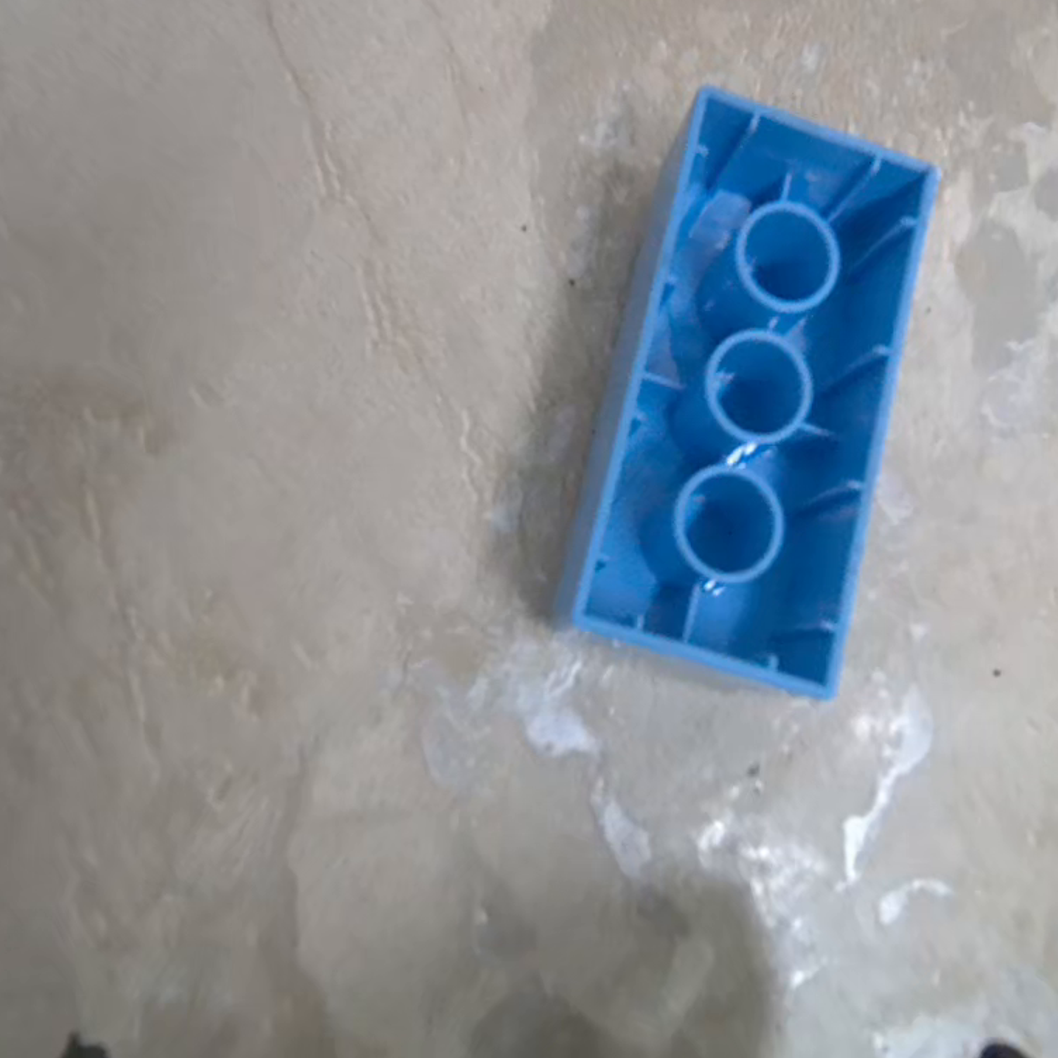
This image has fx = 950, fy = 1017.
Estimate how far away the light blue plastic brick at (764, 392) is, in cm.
11.2
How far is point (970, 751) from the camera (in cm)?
13.3
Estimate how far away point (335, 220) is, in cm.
13.2
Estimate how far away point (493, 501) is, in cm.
12.9
